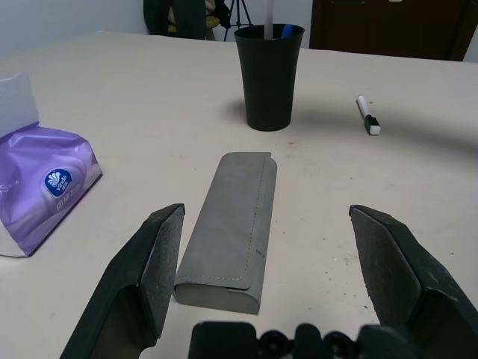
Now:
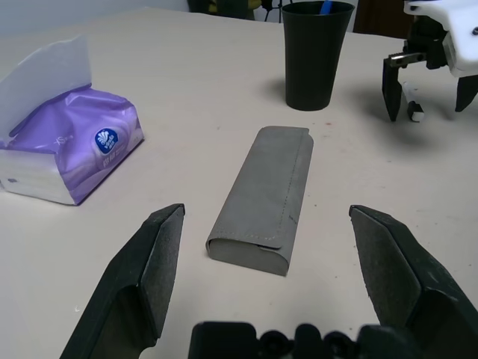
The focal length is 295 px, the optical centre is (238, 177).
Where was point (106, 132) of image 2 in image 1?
[57, 173]
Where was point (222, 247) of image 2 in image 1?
[189, 292]
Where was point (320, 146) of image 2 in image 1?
[284, 168]
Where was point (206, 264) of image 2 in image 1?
[175, 309]
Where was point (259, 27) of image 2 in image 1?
[218, 47]
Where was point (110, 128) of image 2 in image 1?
[61, 168]
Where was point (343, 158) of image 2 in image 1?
[307, 178]
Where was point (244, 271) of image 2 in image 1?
[214, 314]
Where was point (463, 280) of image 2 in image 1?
hidden
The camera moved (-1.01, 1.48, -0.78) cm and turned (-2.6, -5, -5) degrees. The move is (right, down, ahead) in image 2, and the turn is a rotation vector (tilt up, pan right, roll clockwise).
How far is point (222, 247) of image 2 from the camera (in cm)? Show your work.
In image 1: (189, 292)
Lens distortion: small
Corrected for the turn = (189, 292) rotated by (2.6, 5, 5) degrees = (207, 272)
Shift in y = 272 - 247 = 25 px
Pixels from centre = 272 - 177 = 95 px
Depth = (focal length · move down - pixels from centre · move ahead) / shift = (295 · 1.48 - 95 · (-0.78)) / 25 = (436.6 - (-74.1)) / 25 = 510.7 / 25 = 20.4 cm
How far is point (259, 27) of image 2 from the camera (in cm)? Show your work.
In image 1: (218, 47)
Lens distortion: small
Corrected for the turn = (218, 47) rotated by (2.6, 5, 5) degrees = (256, 31)
Shift in y = 31 - 27 = 4 px, too small to triangulate
Estimated depth ≈ 74.5 cm
